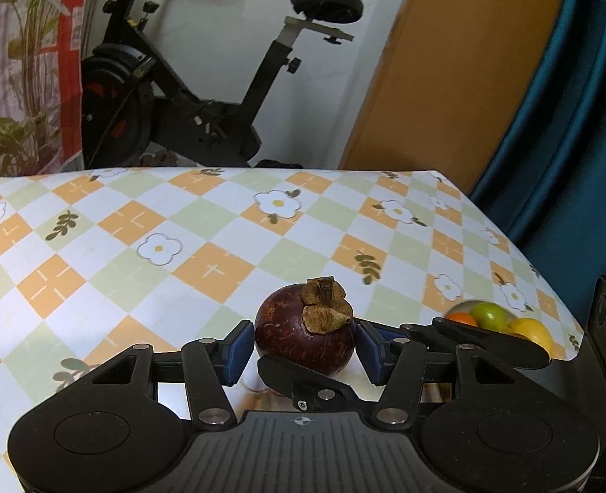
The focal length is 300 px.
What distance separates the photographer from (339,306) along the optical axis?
144mm

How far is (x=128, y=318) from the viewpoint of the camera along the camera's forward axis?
19.7 cm

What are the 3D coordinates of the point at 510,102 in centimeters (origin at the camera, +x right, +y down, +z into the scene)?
(43.9, -31.0, 47.3)

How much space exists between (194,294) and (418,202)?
38.1 cm

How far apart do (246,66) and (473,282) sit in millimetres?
1063

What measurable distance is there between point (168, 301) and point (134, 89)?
884mm

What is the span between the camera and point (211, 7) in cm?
82.7

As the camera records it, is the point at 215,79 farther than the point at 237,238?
Yes

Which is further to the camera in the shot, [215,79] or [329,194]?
[215,79]

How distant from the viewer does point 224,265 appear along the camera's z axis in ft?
0.867

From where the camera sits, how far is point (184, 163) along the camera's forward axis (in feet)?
3.387

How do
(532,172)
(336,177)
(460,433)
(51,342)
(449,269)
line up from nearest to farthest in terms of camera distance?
1. (460,433)
2. (51,342)
3. (449,269)
4. (336,177)
5. (532,172)

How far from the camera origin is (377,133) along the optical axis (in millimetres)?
573

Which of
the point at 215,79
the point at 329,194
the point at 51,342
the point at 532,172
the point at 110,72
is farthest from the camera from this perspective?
the point at 215,79

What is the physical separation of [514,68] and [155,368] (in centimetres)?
71.5

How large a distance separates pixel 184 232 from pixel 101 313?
0.116 metres

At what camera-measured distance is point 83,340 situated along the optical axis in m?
0.169

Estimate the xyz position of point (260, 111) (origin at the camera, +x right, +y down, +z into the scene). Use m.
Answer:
(-0.166, -0.535, 1.106)

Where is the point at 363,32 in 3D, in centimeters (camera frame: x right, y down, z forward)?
(22.1, -78.4, 88.7)

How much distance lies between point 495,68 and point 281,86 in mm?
806

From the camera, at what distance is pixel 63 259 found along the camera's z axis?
8.29 inches

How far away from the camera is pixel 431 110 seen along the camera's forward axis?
0.521 m

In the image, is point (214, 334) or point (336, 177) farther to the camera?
point (336, 177)
